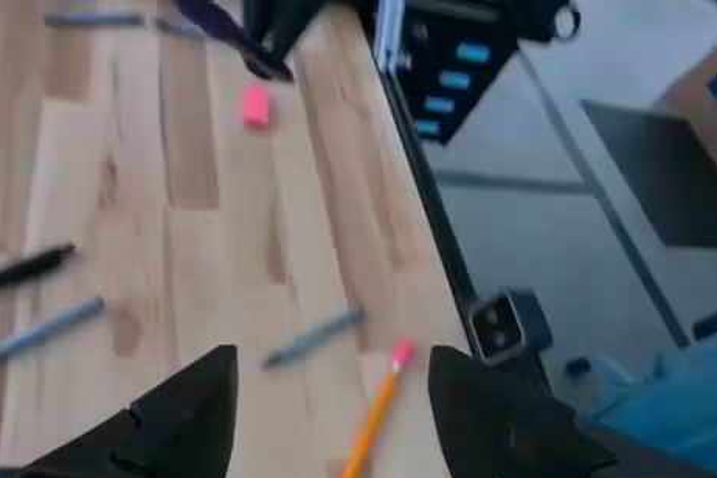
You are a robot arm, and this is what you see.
How much should the hand move up or down, in its own frame, to line up with the pink eraser seen at x=256, y=92?
0.063 metres up
How far in front of the end effector tip, along its axis, is the black pen seen at x=42, y=263?
0.207 metres
On which side, left or right, of the fingers is the black pen seen at x=42, y=263?
left
Suppose you drive the end effector forward by 0.67 metres. Would you still come up short of the pink eraser seen at x=256, y=92? True or false?
false
